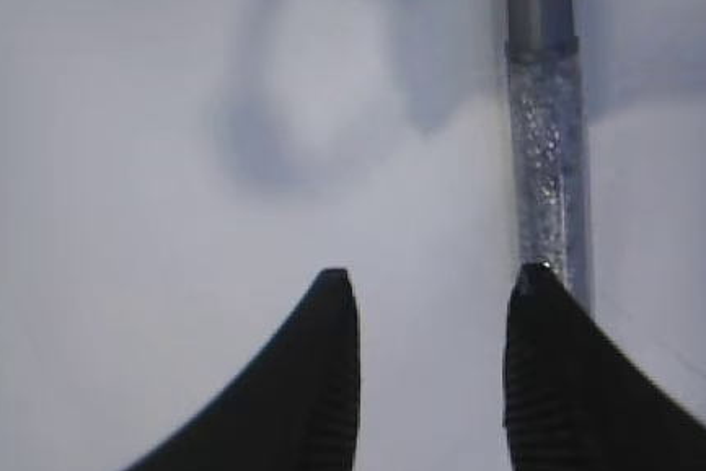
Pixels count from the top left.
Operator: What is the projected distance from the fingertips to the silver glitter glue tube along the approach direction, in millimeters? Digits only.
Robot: 42
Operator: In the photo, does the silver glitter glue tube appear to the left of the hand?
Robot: No.
